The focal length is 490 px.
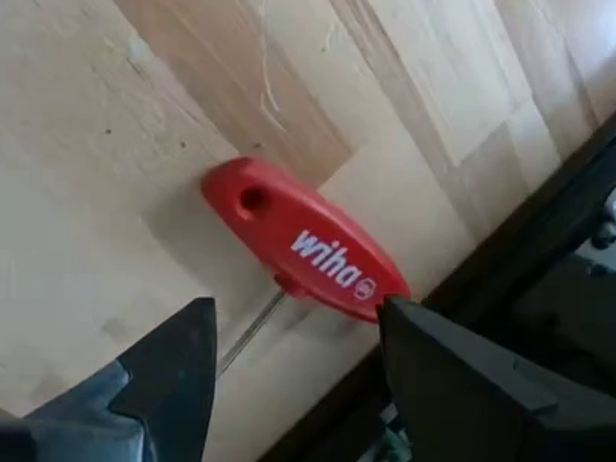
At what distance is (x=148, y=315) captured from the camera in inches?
5.12

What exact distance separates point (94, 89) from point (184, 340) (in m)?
0.064

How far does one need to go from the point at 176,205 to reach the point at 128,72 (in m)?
0.034

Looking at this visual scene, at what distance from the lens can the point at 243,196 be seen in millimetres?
121

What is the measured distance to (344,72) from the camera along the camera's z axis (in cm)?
13.4

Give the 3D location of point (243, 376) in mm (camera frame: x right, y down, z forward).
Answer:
(-21, 46, 151)

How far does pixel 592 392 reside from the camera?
6.8cm

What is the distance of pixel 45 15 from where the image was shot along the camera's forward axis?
98 millimetres

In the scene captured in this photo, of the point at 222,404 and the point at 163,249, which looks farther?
the point at 222,404

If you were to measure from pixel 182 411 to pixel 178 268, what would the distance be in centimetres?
6.1

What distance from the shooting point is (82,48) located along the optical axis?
0.338 feet

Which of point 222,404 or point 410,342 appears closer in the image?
point 410,342

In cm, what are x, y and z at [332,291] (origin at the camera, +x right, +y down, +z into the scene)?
(0.6, 1.7, 14.0)

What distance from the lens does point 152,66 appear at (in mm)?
111

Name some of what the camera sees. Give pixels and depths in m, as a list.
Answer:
- red T-handle key (306, 247): 0.130 m
- black frame rail (545, 209): 0.174 m

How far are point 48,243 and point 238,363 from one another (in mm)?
67

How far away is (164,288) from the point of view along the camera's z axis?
0.130m

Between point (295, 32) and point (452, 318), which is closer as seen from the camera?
point (295, 32)
